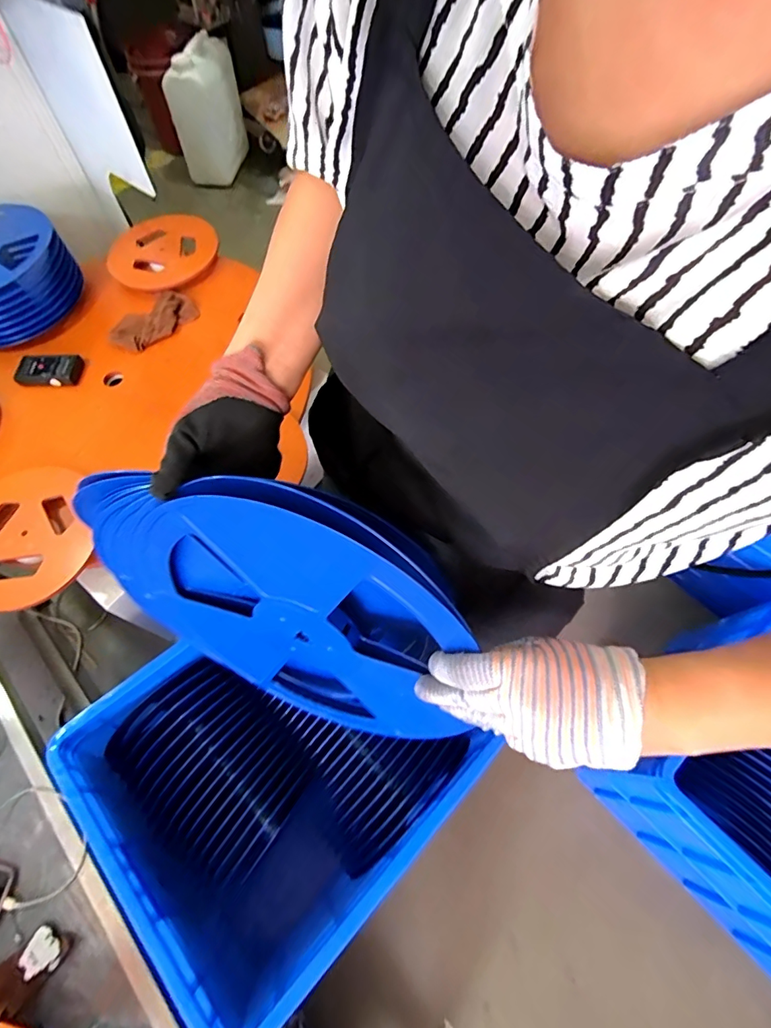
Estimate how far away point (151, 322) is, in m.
1.065
